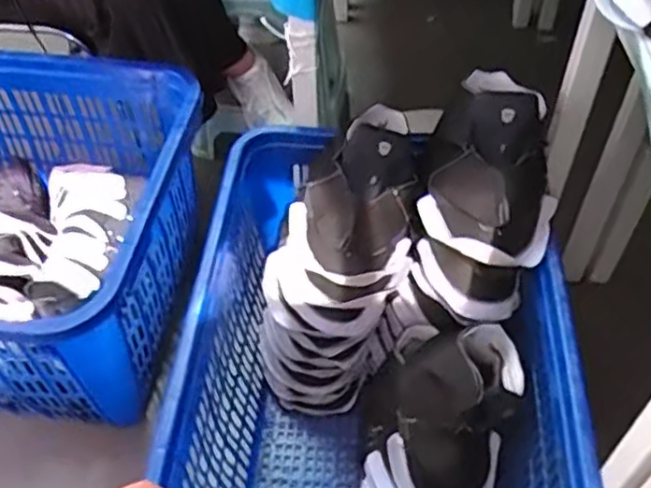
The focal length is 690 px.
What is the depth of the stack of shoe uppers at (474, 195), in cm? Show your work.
Opposite edges: (504, 71), (464, 324)
Real size ≈ 38.3 cm
Size in pixels = √((504 - 464)² + (324 - 71)²) = 256 px
Distance = focal length × real size / size in pixels = 690 × 38.3 / 256 = 103.2 cm
